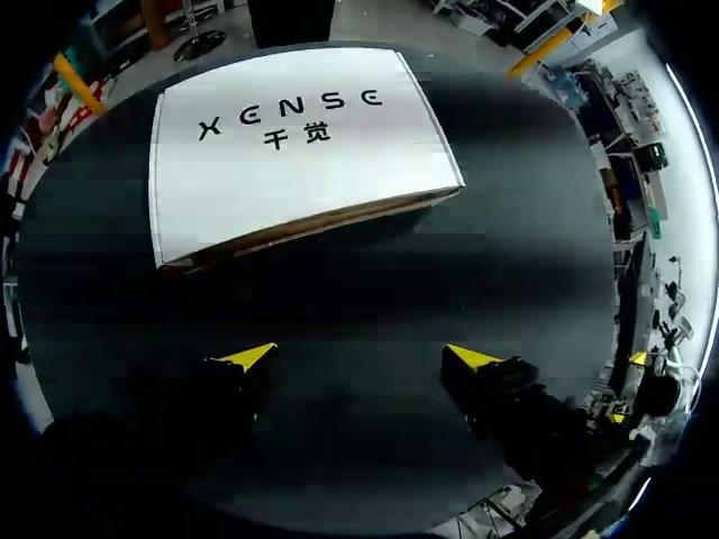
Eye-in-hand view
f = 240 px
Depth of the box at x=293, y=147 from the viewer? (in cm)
Depth: 11.9cm.
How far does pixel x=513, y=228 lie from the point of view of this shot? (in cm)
Around 20.9cm.
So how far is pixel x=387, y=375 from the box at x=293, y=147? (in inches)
My estimate is 6.7in.
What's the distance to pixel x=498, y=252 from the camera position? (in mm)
The depth is 200mm.
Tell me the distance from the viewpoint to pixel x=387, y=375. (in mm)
It's 167mm away.
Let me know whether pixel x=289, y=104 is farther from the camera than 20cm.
No
